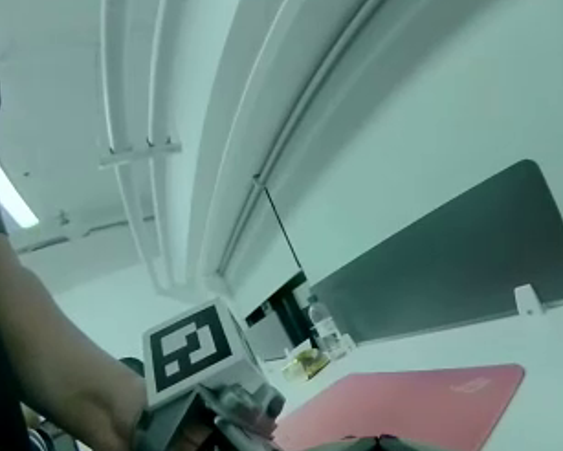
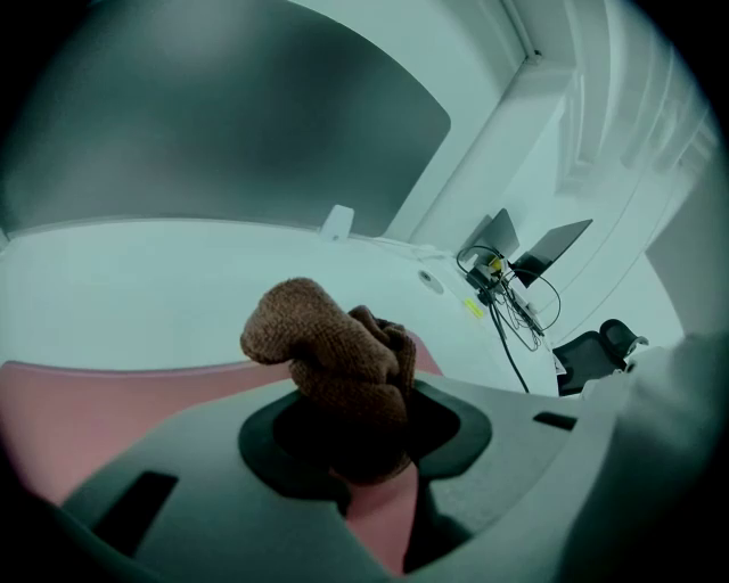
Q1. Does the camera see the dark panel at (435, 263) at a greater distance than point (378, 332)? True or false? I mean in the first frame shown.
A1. false

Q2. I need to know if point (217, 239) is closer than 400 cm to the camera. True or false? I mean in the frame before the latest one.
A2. true

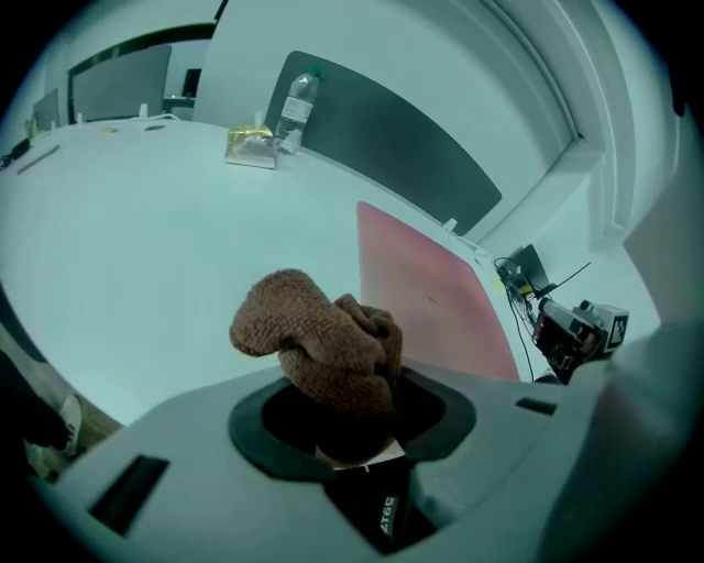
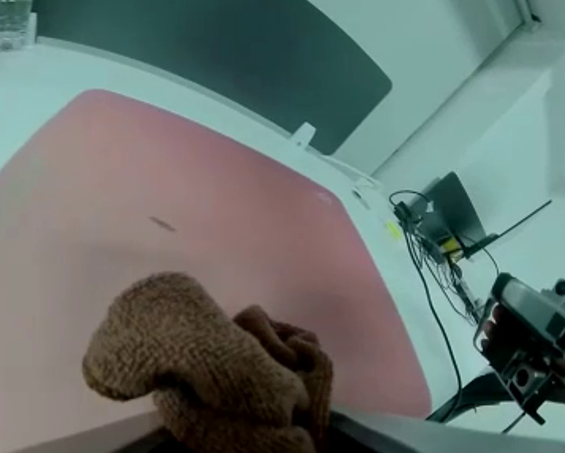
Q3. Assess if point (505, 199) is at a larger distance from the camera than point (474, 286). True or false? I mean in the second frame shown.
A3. true

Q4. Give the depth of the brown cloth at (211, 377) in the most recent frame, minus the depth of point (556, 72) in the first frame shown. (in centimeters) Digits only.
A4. -35.4

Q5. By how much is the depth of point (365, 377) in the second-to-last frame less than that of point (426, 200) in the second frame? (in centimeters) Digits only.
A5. 56.9

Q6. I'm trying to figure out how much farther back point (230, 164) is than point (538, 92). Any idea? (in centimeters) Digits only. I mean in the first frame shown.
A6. 114.1

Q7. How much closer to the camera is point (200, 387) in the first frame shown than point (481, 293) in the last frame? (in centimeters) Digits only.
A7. 112.8

